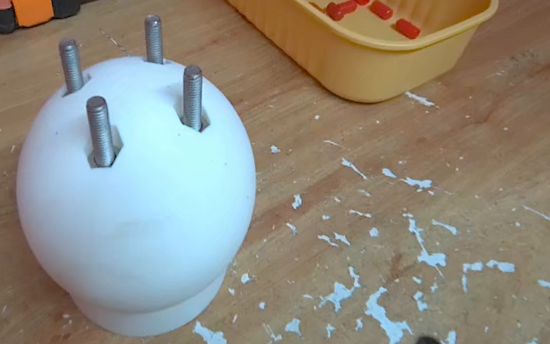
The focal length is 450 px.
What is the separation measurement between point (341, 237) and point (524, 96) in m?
0.23

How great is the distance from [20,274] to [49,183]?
0.10m

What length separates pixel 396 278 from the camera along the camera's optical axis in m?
0.29

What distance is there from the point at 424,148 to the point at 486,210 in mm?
55

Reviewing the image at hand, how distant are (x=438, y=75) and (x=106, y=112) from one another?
330 millimetres

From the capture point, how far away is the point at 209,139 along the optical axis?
0.615 feet

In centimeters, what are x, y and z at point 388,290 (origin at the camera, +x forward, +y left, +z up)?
(28.2, -6.0, -6.0)

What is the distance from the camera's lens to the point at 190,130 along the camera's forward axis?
0.599 ft

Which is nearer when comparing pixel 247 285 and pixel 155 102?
pixel 155 102

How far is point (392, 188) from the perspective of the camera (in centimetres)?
32.9

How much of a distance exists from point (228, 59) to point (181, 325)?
22.9cm

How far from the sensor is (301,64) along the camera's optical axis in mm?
391

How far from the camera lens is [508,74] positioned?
43.7 cm

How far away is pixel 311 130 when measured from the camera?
13.94 inches

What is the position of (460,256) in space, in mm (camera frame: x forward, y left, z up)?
(305, -107, -44)

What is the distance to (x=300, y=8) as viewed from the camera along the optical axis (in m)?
0.35

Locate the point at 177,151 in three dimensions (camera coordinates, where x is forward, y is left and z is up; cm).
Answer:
(17.7, 4.0, 0.8)

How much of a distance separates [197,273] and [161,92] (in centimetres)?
7.4

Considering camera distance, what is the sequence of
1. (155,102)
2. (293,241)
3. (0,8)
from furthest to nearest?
1. (0,8)
2. (293,241)
3. (155,102)

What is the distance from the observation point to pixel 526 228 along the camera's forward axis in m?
0.33

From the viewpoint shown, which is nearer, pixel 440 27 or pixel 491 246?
pixel 491 246

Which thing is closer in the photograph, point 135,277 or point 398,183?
point 135,277

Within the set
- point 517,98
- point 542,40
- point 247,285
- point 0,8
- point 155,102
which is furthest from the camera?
point 542,40
